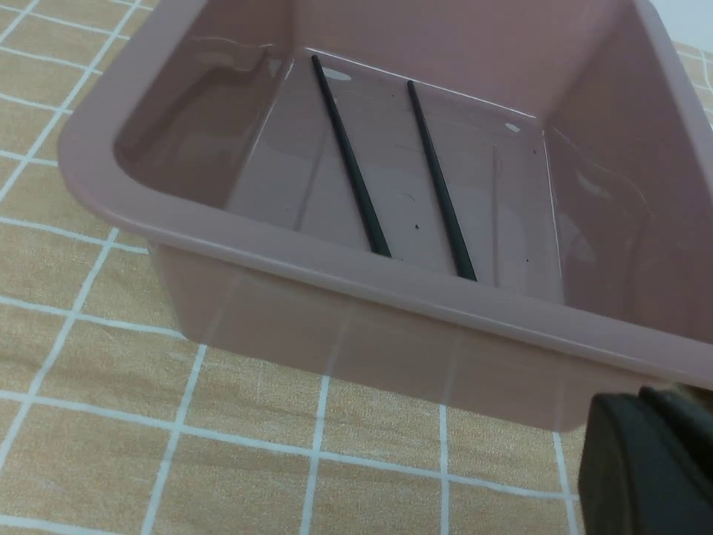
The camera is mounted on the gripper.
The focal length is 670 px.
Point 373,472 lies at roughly 24 centimetres from the camera.
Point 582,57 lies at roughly 41 centimetres from the camera.
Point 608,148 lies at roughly 35 centimetres from the camera.
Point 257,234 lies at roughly 18 centimetres from the camera.
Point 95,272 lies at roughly 27 centimetres from the camera.
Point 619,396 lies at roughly 11 centimetres from the camera.
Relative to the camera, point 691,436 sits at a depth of 10 centimetres.
